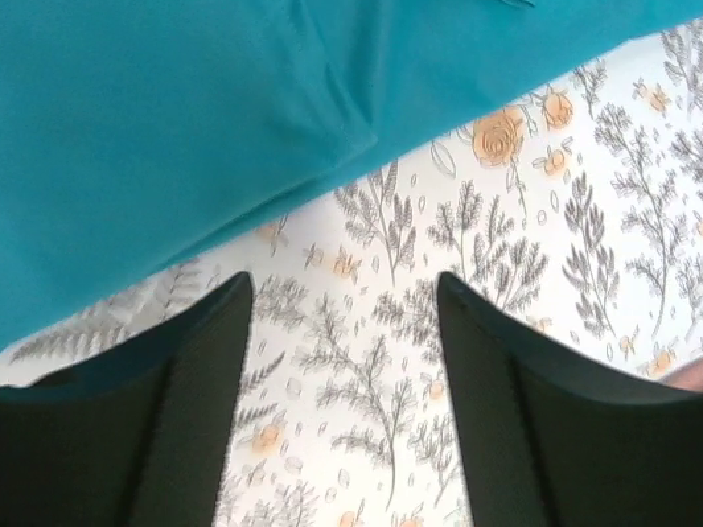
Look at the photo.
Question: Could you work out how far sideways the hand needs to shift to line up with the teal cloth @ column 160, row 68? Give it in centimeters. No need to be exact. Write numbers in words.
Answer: Left seven centimetres.

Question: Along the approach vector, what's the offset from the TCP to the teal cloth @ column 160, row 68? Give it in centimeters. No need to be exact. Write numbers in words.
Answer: Nine centimetres.

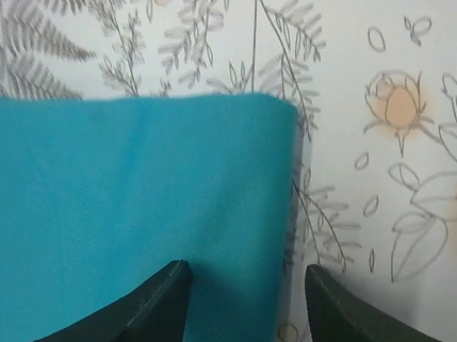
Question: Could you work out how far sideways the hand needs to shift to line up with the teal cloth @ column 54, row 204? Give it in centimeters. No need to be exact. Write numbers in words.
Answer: Left eight centimetres.

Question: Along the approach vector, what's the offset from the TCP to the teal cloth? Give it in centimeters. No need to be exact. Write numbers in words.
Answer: Three centimetres.

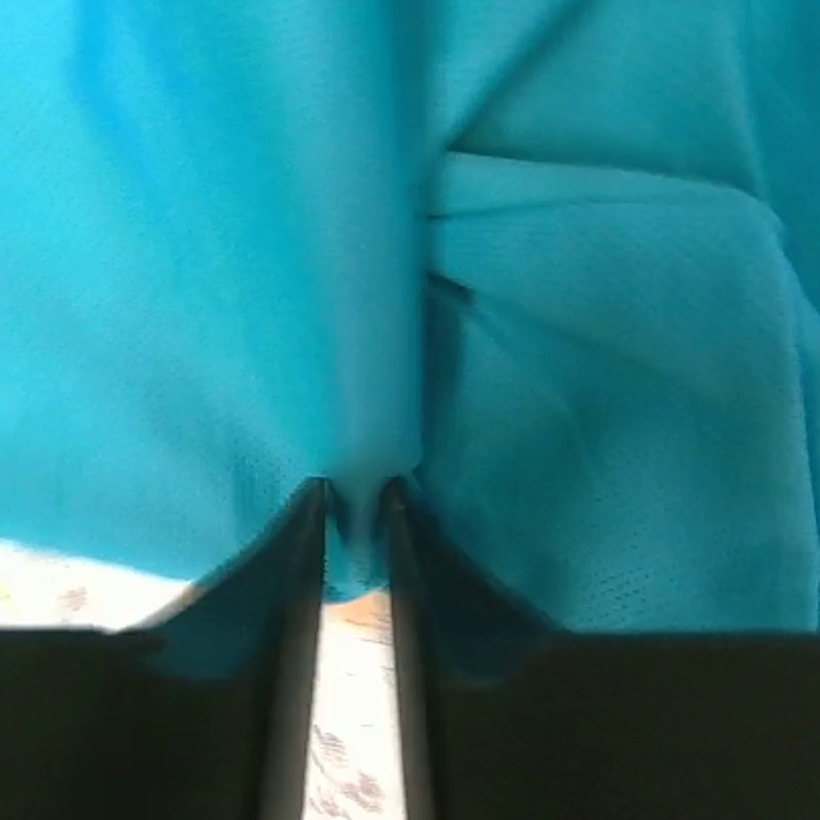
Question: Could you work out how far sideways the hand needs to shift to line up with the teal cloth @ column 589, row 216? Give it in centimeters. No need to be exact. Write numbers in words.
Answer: Right four centimetres.

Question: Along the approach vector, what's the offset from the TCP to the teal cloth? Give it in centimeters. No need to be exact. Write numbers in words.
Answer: Two centimetres.

